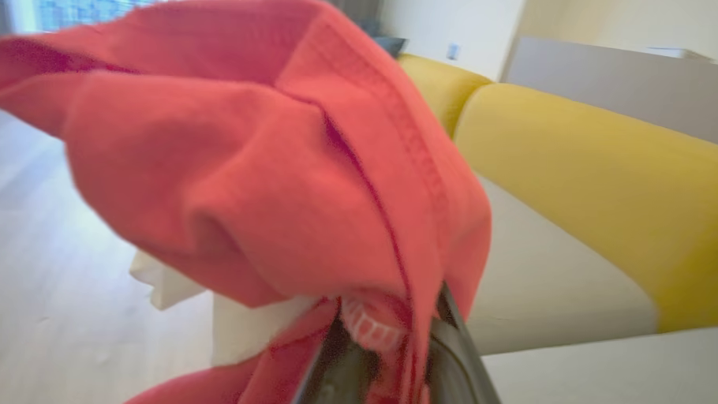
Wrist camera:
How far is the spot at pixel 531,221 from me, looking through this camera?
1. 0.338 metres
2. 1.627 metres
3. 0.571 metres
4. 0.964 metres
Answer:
4.
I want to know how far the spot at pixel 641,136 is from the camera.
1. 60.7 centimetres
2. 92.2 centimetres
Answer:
2.
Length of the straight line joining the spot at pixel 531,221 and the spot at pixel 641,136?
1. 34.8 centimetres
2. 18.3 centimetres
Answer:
1.
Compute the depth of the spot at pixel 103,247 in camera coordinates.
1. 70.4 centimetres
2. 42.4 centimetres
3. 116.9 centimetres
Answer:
3.
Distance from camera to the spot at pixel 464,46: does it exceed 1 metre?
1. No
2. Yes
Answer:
2.
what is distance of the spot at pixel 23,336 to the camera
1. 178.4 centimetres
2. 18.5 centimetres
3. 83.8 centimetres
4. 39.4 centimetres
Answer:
3.
